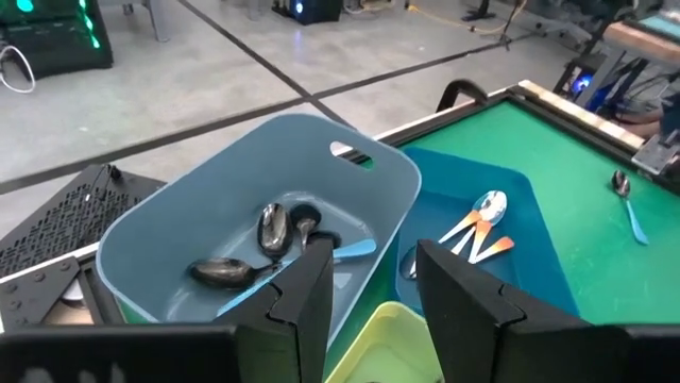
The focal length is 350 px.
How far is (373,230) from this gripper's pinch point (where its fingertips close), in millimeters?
324

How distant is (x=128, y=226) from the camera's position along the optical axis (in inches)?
10.16

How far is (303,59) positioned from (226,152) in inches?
94.80

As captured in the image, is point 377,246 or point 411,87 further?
point 411,87

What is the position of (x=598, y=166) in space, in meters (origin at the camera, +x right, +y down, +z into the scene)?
(0.503, -0.056, 0.671)

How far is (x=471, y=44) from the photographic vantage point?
3.342 meters

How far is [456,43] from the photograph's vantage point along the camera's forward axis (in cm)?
329.6

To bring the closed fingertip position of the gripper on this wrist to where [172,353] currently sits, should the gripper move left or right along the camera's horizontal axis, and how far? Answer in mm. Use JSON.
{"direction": "left", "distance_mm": 28}

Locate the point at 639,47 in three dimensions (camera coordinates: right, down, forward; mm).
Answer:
(1322, -659, 1525)

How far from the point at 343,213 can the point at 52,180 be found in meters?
1.542

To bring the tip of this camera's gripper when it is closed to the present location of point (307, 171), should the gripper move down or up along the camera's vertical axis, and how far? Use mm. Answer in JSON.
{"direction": "up", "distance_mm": 48}

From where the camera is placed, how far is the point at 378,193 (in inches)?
15.66

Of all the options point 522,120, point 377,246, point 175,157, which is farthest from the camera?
point 175,157

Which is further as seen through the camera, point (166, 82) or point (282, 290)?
point (166, 82)

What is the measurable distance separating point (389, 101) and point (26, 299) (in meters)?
2.205

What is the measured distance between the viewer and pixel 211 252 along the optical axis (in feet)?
1.216

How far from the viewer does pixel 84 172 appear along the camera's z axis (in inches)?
29.38

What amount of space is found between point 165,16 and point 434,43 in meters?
2.304

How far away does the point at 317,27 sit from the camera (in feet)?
9.917

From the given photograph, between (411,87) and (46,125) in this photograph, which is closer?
(46,125)

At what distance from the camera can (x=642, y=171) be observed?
669 millimetres

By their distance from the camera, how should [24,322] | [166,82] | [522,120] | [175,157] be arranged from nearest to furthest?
1. [24,322]
2. [522,120]
3. [175,157]
4. [166,82]

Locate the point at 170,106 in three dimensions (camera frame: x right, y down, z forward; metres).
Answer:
(-0.952, -0.483, 1.883)

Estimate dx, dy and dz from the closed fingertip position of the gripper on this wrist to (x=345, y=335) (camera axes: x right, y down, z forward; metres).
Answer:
(-0.008, 0.123, 0.237)

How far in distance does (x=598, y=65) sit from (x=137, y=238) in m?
2.749

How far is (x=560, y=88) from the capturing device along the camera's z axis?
92.99 inches

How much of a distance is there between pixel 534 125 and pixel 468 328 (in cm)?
80.2
